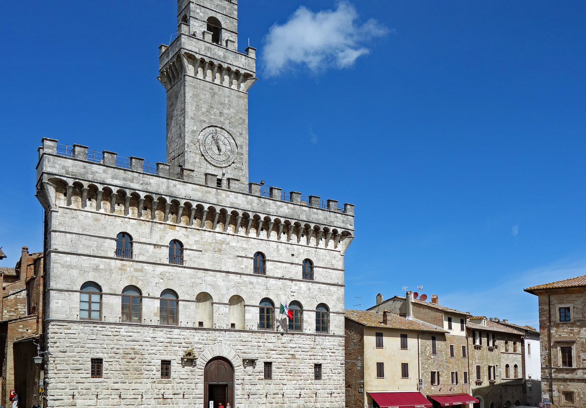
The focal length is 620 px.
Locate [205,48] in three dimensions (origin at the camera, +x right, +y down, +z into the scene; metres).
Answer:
(-5.71, -10.13, 40.79)

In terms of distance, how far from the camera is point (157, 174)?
3599 cm

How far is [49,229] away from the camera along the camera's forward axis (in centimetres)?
3279

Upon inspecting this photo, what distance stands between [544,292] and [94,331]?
96.5 feet

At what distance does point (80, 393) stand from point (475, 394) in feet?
113

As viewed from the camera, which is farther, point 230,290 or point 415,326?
point 415,326

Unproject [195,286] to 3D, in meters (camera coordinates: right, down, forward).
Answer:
(-5.64, 4.81, 36.21)

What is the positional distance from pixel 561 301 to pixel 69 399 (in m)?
31.4

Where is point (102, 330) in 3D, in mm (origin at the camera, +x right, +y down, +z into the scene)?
(-9917, 6597, 32662)

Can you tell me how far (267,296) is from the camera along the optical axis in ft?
128

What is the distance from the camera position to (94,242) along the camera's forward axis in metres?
33.4

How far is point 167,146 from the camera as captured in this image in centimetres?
4146

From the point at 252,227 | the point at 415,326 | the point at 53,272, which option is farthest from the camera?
the point at 415,326

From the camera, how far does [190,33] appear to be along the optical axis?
41.1 m

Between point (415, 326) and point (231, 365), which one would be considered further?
point (415, 326)

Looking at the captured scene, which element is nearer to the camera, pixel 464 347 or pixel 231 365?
pixel 231 365

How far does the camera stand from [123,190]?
34.5 m

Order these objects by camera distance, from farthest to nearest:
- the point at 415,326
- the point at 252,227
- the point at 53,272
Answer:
the point at 415,326, the point at 252,227, the point at 53,272

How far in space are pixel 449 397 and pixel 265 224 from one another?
70.8ft

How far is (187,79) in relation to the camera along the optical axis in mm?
40048

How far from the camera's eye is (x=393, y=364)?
149 ft

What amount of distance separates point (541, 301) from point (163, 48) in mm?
31284

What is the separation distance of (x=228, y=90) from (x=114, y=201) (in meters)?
12.0
